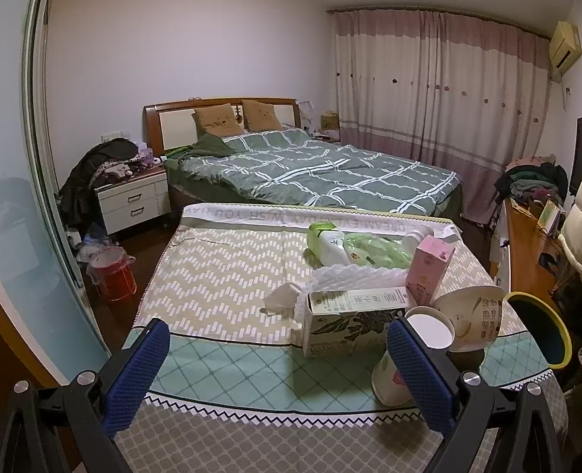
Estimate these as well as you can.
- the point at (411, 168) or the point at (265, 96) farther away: the point at (265, 96)
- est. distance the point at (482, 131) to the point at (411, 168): 1.37m
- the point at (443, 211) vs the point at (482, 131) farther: the point at (482, 131)
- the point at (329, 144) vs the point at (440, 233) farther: the point at (329, 144)
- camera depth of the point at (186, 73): 2.02m
